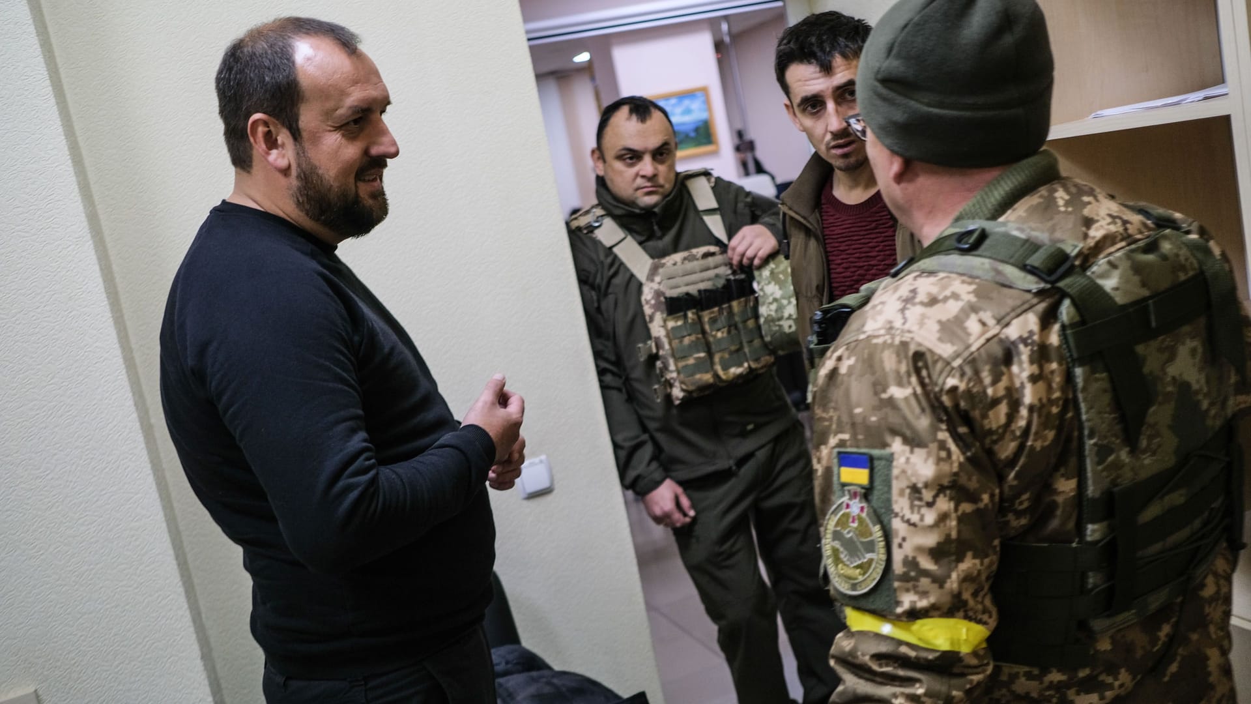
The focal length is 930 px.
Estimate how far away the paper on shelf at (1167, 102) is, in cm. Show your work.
Opposite edges: (1092, 118), (1228, 89)
Actual span ≈ 22.4 cm
Span in pixels = √((1228 - 1092)² + (118 - 89)²) = 139 px
Depth = focal length · actual span / span in pixels = 930 · 22.4 / 139 = 149.9 cm
